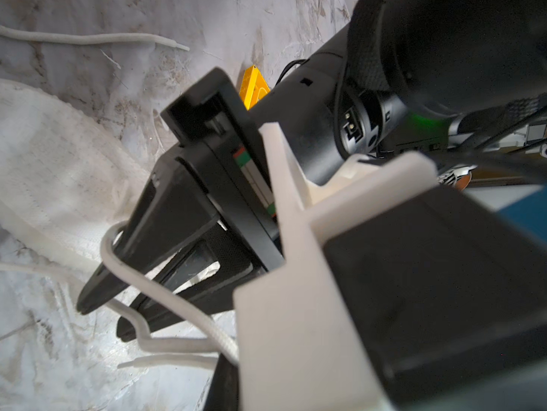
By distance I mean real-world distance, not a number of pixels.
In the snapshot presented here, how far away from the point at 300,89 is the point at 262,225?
7.2cm

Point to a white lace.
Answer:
(196, 320)

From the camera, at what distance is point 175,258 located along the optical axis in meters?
0.129

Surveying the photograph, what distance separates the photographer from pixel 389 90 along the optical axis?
0.125 meters

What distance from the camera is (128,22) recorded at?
0.696ft

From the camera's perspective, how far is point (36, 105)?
137 mm

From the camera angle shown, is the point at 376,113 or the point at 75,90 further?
the point at 75,90

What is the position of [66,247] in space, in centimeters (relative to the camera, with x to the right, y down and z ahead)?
(-13.7, 2.6, 14.9)

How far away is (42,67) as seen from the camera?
163mm

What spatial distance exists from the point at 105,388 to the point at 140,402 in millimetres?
39

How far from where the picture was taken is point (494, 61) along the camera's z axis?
0.272 ft

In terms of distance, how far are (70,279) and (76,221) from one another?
54 mm

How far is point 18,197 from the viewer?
130 millimetres

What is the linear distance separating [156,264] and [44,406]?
6.94 inches

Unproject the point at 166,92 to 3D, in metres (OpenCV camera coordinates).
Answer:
(-0.106, -0.102, 0.239)

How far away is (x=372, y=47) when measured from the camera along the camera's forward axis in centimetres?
11.2

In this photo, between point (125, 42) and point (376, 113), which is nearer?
point (376, 113)

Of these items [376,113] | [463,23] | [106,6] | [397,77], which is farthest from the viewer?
[106,6]
